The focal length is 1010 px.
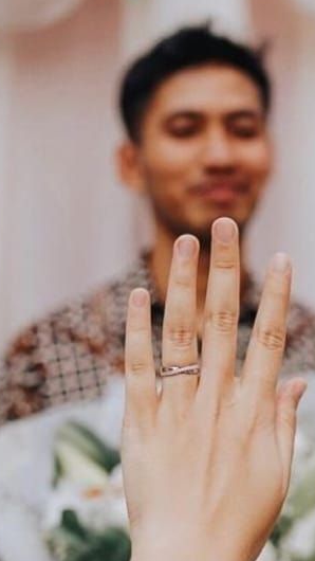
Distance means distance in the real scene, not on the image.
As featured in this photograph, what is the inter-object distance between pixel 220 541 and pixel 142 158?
3.26ft

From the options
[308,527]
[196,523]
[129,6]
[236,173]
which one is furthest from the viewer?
[129,6]

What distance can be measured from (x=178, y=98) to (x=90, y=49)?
0.40 m

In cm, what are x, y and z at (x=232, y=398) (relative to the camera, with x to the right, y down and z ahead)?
(4, 7, 60)

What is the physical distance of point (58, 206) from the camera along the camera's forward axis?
5.80 feet

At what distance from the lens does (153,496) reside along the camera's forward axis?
0.57m

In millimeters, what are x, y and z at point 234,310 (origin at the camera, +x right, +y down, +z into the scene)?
(46, 18, 607)

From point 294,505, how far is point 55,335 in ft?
1.65

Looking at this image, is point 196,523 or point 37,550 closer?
point 196,523

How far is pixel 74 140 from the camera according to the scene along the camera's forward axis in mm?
1779

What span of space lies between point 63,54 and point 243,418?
130 cm

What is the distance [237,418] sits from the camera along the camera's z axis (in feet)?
1.95

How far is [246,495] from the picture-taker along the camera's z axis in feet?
1.88

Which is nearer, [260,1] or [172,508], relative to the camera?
[172,508]

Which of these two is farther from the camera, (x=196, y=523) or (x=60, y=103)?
(x=60, y=103)

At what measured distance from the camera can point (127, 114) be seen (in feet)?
5.02

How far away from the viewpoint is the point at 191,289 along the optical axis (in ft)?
2.03

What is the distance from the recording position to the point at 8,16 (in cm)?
164

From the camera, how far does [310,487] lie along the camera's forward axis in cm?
104

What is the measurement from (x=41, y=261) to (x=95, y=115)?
0.89 ft

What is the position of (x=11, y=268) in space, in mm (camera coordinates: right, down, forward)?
(-252, -20, 1758)

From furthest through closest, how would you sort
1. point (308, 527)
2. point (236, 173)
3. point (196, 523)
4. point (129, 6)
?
point (129, 6) > point (236, 173) > point (308, 527) > point (196, 523)

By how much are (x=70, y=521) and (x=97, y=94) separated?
3.11ft
